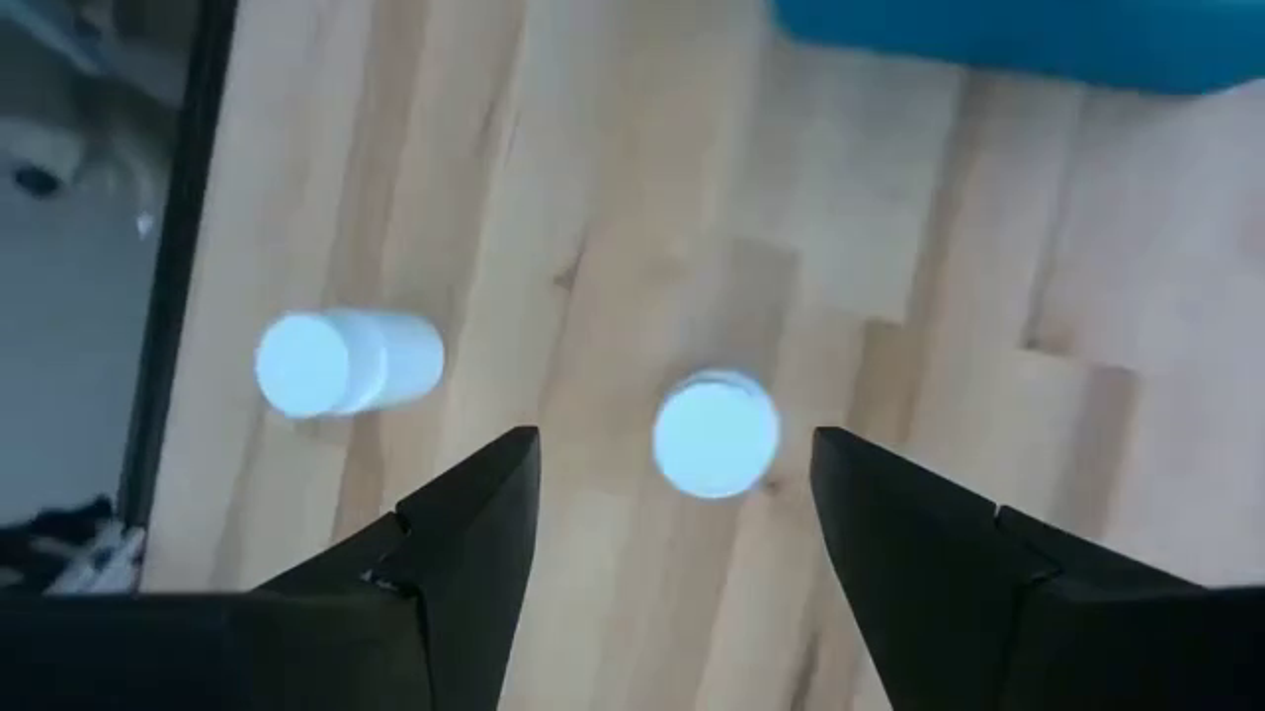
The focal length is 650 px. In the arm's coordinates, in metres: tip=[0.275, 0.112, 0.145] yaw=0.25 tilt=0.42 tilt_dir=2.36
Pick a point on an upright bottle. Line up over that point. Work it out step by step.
Upright bottle: pixel (714, 435)
Where the gripper would land: (730, 412)
Error right in the image ≈ -0.004 m
Error up in the image ≈ -0.008 m
Image right, in the arm's axes = (cos(yaw), sin(yaw)) = (cos(0.25), sin(0.25)) = (0.969, 0.247)
Image up, in the arm's axes = (-sin(yaw), cos(yaw)) = (-0.247, 0.969)
Move = error right * image right + error up * image up = -0.004 * (0.969, 0.247) + (-0.008) * (-0.247, 0.969) = (-0.002, -0.009) m
Goal = tip + move = (0.275, 0.112) + (-0.002, -0.009) = (0.273, 0.103) m
Length of the move = sqrt((-0.002)^2 + (-0.009)^2) = 0.009 m
Lined up before moving (within 0.02 m)? 0.009 < 0.02, so yes
